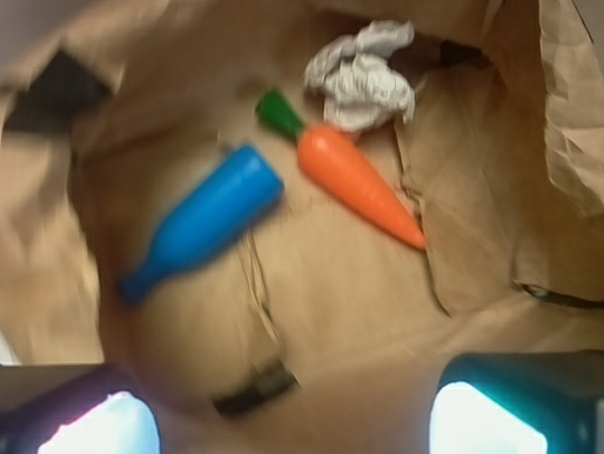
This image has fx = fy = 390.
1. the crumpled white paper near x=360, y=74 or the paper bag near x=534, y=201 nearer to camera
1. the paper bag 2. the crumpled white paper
2. the crumpled white paper
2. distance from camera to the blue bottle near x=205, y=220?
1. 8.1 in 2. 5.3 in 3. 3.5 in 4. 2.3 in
1. 8.1 in
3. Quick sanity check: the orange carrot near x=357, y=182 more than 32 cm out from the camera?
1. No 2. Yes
1. No
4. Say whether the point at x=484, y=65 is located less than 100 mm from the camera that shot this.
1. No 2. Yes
1. No
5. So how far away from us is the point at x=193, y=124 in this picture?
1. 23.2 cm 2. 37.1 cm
1. 23.2 cm
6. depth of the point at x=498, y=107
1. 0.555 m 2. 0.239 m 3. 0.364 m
2. 0.239 m
